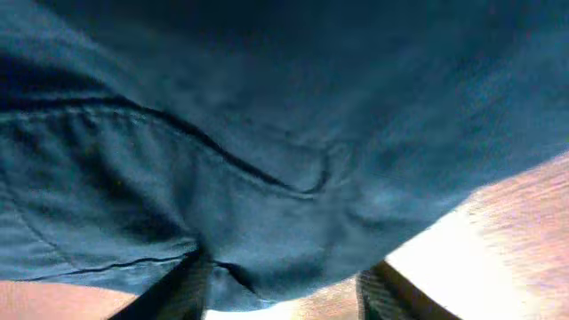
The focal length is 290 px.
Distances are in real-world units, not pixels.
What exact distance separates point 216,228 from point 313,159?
41 millimetres

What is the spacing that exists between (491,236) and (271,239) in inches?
2.36

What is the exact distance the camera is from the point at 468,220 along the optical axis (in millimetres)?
73

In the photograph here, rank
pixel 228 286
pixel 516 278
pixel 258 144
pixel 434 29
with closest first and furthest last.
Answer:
pixel 434 29 → pixel 258 144 → pixel 516 278 → pixel 228 286

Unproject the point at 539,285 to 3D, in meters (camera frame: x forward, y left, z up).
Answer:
(0.089, -0.079, -0.039)

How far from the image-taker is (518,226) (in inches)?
2.81

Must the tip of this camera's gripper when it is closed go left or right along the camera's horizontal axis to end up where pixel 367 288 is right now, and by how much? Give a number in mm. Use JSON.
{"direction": "right", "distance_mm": 24}

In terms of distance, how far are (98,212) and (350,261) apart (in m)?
0.080

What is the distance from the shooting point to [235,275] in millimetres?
106

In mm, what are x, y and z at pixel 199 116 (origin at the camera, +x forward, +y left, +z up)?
(64, 19, 10)

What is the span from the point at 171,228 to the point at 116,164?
28 mm

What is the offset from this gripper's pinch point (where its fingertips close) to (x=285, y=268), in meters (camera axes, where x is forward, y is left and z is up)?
(0.001, -0.001, -0.002)

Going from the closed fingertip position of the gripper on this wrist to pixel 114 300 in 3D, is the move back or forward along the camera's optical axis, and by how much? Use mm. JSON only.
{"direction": "forward", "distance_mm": 82}

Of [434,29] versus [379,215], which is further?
[379,215]

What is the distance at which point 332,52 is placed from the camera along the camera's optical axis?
0.160ft

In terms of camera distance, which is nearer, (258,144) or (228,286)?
(258,144)

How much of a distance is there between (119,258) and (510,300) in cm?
13.9

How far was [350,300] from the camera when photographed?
0.121 meters

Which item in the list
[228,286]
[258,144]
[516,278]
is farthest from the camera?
[228,286]

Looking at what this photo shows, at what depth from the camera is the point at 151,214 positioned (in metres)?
0.089

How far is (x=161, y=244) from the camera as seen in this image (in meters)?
0.097

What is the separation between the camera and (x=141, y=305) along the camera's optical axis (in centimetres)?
6.0

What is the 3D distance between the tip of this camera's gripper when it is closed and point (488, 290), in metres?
0.072

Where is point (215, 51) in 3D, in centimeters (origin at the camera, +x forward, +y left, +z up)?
(5.2, 1.3, 2.0)

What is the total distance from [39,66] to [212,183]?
45 millimetres

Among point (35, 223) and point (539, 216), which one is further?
point (35, 223)

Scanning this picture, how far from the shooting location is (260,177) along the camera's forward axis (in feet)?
0.234
